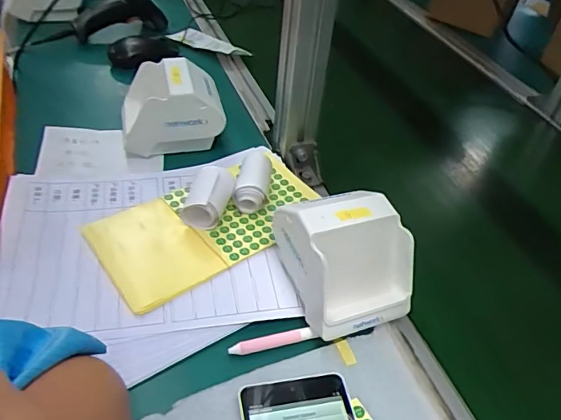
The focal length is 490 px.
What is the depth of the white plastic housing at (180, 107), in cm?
60.4
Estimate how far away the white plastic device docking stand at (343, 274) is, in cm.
43.5
